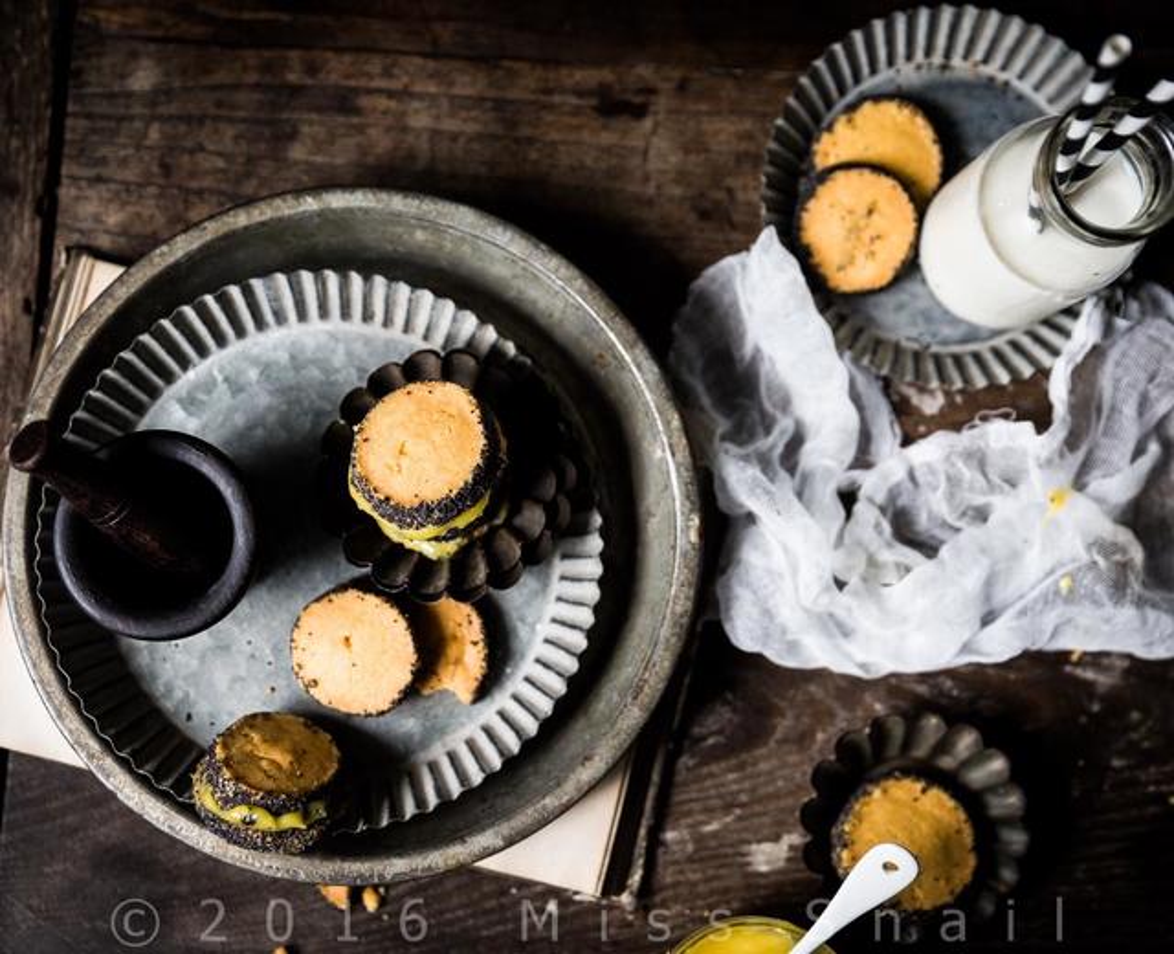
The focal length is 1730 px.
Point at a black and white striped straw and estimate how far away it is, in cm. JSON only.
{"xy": [1092, 103], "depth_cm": 58.9}
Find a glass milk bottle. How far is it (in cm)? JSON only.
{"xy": [1050, 235], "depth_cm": 64.1}
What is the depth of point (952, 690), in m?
0.720
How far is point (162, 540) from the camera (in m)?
0.595
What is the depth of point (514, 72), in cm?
72.9
